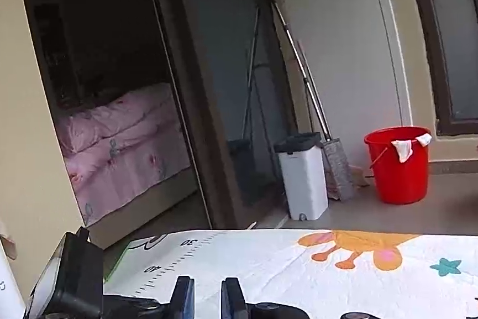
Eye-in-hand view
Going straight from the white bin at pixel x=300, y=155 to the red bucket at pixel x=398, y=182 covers 0.50 m.
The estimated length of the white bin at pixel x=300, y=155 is 0.42 m.
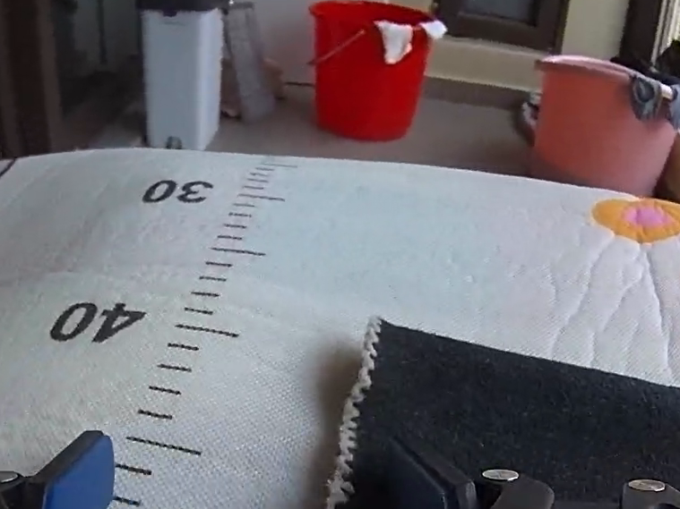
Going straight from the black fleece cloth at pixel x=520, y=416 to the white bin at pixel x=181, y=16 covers 1.47 m.
